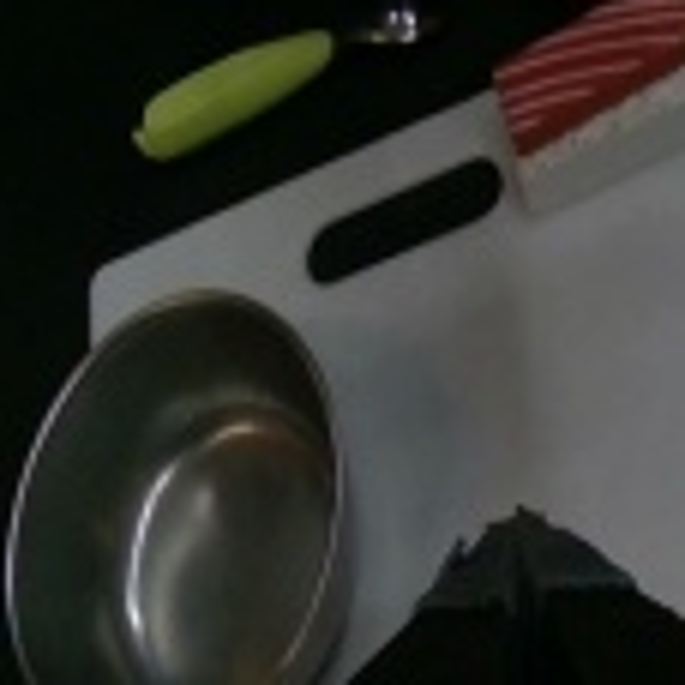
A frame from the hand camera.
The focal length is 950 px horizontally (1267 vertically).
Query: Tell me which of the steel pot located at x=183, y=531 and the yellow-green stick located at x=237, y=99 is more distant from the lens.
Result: yellow-green stick
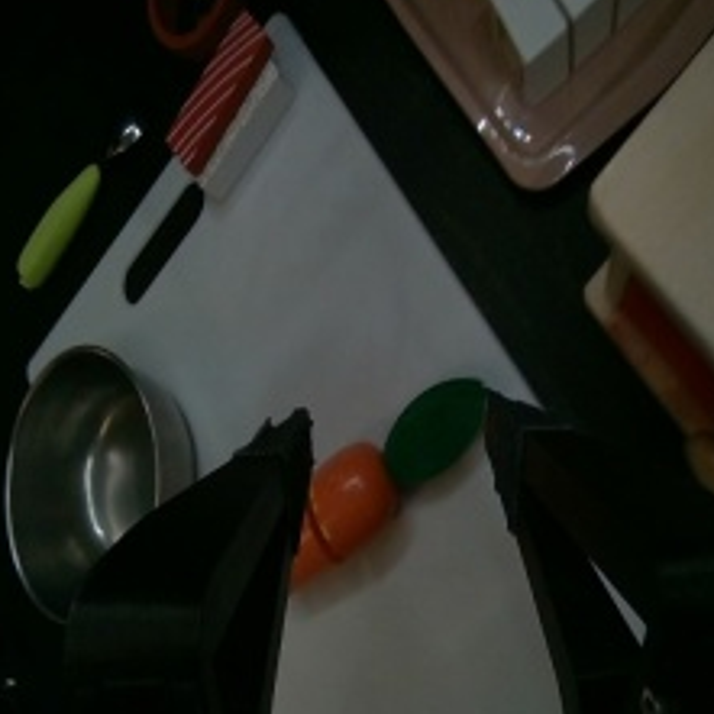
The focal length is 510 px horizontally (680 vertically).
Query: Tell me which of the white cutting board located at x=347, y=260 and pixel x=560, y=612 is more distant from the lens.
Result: white cutting board located at x=347, y=260
